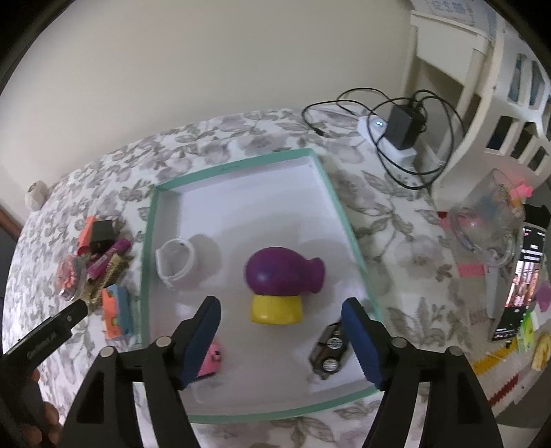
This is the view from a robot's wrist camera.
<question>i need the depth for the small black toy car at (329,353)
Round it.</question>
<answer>About 15 centimeters</answer>
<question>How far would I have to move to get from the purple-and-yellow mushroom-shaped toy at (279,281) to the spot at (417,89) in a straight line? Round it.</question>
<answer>About 56 centimeters</answer>
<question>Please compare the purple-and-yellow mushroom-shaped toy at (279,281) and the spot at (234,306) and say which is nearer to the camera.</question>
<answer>The purple-and-yellow mushroom-shaped toy at (279,281)</answer>
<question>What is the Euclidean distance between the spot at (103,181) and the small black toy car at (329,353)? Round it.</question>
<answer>About 54 centimeters</answer>
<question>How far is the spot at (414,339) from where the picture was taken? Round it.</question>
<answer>About 18 centimeters</answer>
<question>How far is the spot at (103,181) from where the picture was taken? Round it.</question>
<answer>About 35 centimeters</answer>
